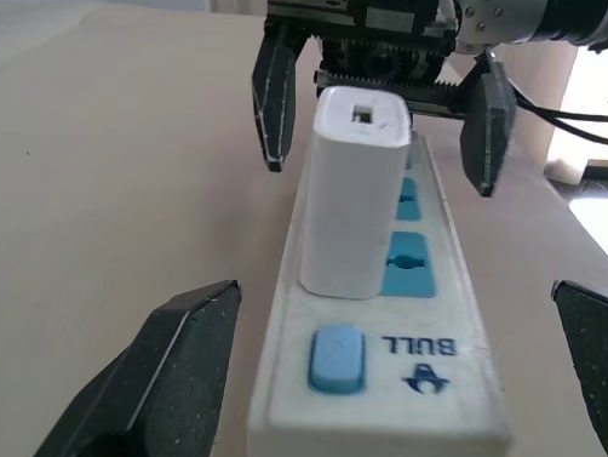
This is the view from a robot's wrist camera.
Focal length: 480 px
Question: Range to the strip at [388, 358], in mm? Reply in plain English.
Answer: In this image, the depth of the strip at [388, 358] is roughly 115 mm.

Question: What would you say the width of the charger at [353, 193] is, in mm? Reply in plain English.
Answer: The width across the charger at [353, 193] works out to 22 mm.

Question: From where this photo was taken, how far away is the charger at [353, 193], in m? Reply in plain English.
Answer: Seen from the camera, the charger at [353, 193] lies at a depth of 0.112 m.

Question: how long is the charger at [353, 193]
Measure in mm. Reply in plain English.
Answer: The longest side of the charger at [353, 193] is approximately 57 mm.

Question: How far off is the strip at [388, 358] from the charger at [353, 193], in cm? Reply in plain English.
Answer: The segment joining the charger at [353, 193] and the strip at [388, 358] has a length of 4.0 cm.

